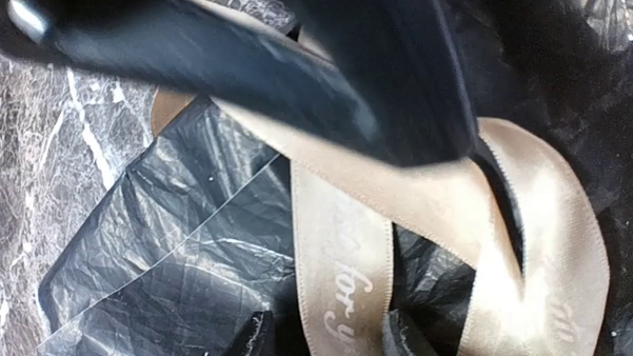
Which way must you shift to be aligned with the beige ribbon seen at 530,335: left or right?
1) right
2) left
1)
